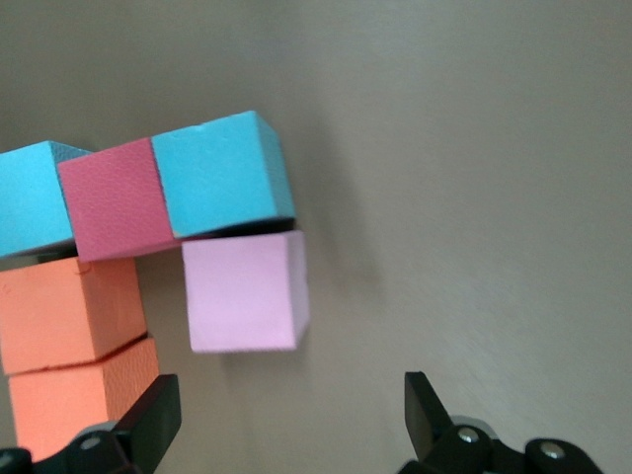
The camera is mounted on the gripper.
How far must the end effector travel sideways and vertically to aim directly at the pink block at (x=247, y=281)?
1: 0.03m left, 0.03m up 2: 0.03m right, 0.03m down 3: 0.03m left, 0.03m down 4: 0.03m right, 0.03m up
Answer: 1
How should the TCP move, along its own three axes, to reach the light blue cube at (x=220, y=167)?
1: 0.04m left, 0.09m down, 0.05m forward 2: 0.04m right, 0.09m up, 0.05m forward 3: 0.04m right, 0.09m down, 0.05m forward 4: 0.04m left, 0.09m up, 0.05m forward
Answer: 4
how far till the fingertips are even with the pink block at (x=247, y=281)
1: 0.03m 2: 0.05m 3: 0.02m
Answer: 2
